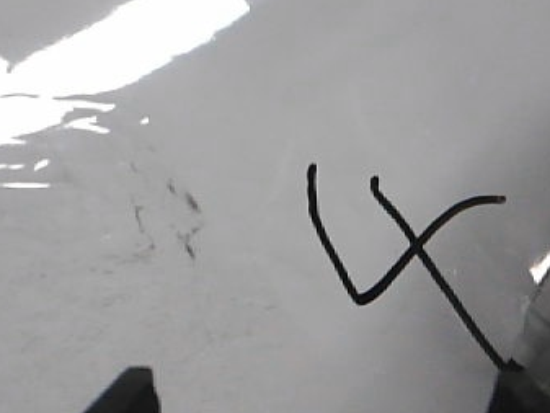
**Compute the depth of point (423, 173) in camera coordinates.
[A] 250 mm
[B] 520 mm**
A

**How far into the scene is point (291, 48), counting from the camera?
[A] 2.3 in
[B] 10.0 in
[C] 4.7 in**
B

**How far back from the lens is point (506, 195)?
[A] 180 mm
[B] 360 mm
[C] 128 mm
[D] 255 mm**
D

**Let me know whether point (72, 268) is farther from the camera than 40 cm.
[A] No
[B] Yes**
A

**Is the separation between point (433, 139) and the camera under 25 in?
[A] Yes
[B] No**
A

